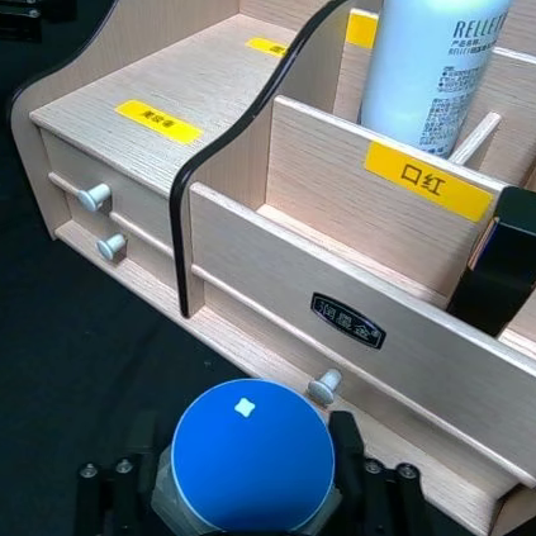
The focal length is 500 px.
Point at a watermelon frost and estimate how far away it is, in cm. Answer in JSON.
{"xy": [252, 463], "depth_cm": 16.0}
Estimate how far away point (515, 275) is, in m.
0.146
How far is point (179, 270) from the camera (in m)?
0.235
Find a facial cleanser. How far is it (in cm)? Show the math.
Location: (440, 50)
Opposite edges: (376, 33), (486, 64)
Span in the image = √((486 − 376)² + (64 − 33)²) = 114 px
Actual span ≈ 4.2 cm
Depth = focal length × actual span / span in the image = 500 × 4.2 / 114 = 18.4 cm
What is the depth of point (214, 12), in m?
0.321
